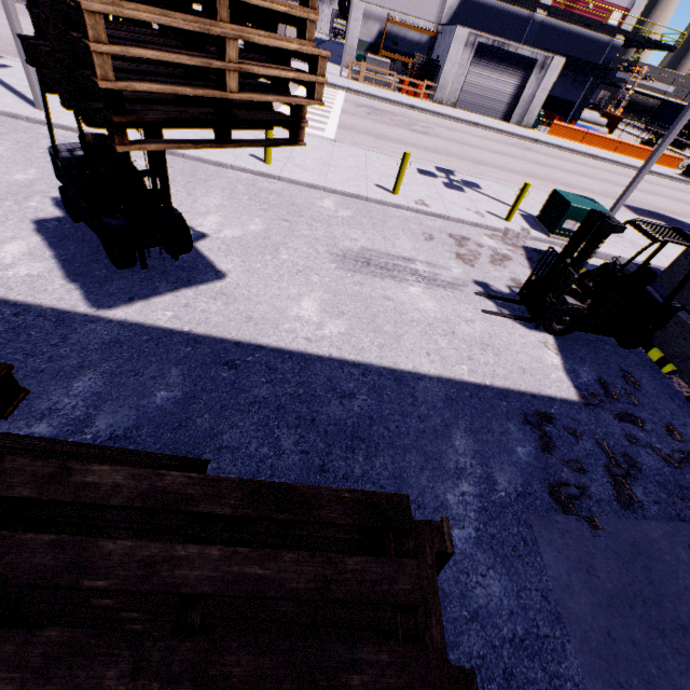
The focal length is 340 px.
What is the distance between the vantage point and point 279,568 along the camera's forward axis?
1.49 metres

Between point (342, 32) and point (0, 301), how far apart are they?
324ft

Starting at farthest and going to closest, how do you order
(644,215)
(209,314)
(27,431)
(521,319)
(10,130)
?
1. (644,215)
2. (10,130)
3. (521,319)
4. (209,314)
5. (27,431)

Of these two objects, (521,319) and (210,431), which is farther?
(521,319)

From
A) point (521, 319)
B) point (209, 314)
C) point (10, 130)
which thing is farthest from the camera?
point (10, 130)

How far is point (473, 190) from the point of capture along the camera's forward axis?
12773 millimetres

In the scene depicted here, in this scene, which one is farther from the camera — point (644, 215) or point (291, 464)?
point (644, 215)

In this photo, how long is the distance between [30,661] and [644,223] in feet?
28.8

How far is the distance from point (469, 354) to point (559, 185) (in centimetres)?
1678

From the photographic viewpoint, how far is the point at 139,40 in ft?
8.95

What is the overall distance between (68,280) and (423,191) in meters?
10.0

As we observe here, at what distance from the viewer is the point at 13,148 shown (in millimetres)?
7797

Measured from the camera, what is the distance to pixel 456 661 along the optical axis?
2.92m

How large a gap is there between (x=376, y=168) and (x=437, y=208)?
10.2 feet

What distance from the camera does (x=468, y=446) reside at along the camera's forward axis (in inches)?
179

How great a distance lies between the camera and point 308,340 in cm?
536

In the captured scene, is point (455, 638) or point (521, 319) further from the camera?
point (521, 319)

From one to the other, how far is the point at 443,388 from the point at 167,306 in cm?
436

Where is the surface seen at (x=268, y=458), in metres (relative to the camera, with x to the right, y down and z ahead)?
(-0.85, 1.27, 3.85)

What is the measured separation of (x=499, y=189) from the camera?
13664mm

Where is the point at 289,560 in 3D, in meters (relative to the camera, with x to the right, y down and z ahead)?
(-0.24, 0.94, 1.52)

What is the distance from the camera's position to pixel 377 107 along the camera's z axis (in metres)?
23.1

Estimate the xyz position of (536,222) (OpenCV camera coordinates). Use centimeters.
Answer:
(637, -407, 1148)
